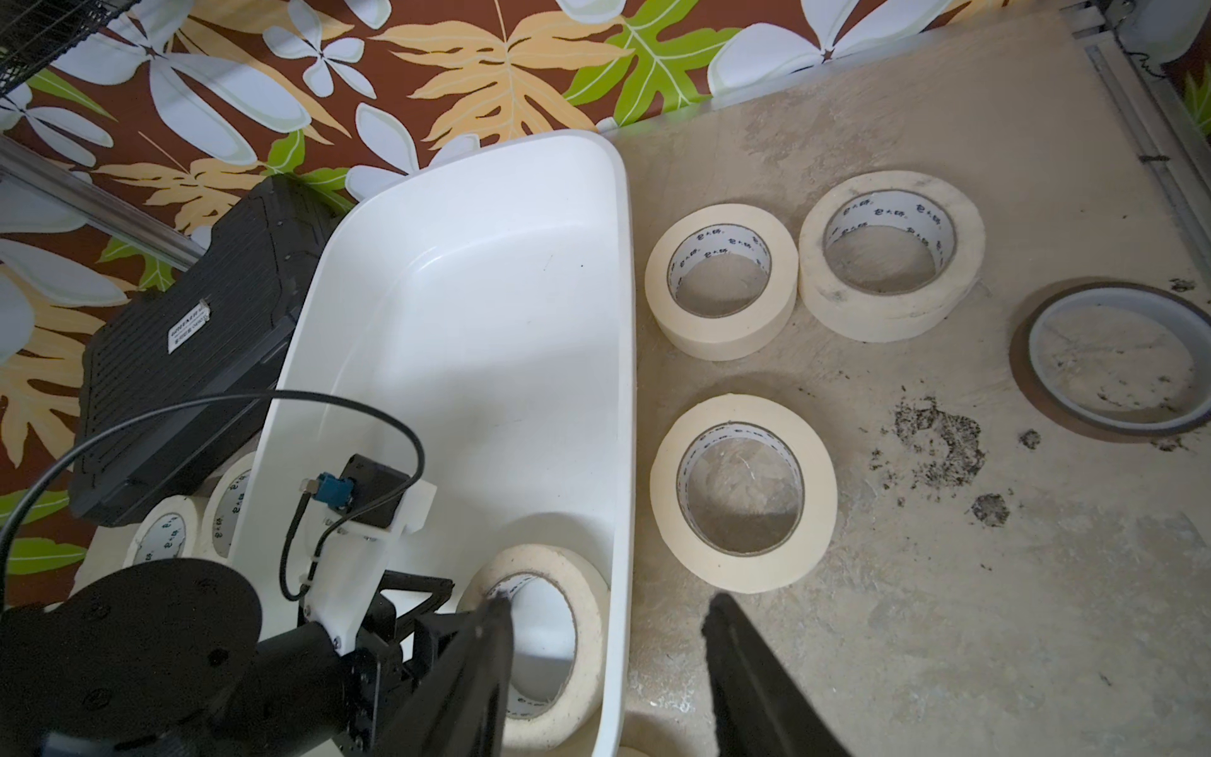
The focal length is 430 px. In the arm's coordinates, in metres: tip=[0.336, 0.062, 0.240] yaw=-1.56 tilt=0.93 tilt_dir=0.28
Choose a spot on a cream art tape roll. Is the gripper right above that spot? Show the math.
Cream art tape roll: pixel (733, 416)
Spot straight below the gripper: (719, 596)
Gap right in the image ≈ 0.024 m
Gap up in the image ≈ 0.106 m
Image right, in the arm's axes = (cos(yaw), sin(yaw)) = (cos(-1.56), sin(-1.56)) = (0.011, -1.000)
Image up, in the arm's axes = (-sin(yaw), cos(yaw)) = (1.000, 0.011)
Move = gap right · image right + gap up · image up = 0.024 · (0.011, -1.000) + 0.106 · (1.000, 0.011) = (0.106, -0.023) m
Goal = tip + move = (0.336, 0.062) + (0.106, -0.023) = (0.442, 0.039) m
Distance to move = √(0.106² + (-0.023)²) = 0.108 m
Lined up (within 0.02 m)? 0.108 ≥ 0.02, so no
